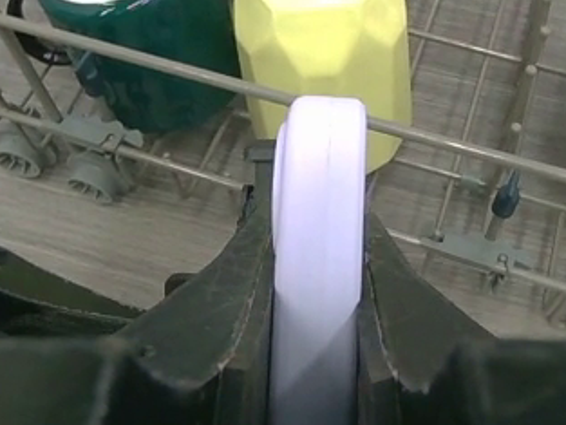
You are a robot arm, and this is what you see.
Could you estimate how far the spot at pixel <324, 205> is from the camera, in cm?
approximately 10.6 cm
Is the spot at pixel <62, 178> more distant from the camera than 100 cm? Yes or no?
no
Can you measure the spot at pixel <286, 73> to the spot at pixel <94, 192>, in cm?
approximately 16.2 cm
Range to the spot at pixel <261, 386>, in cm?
approximately 9.4 cm
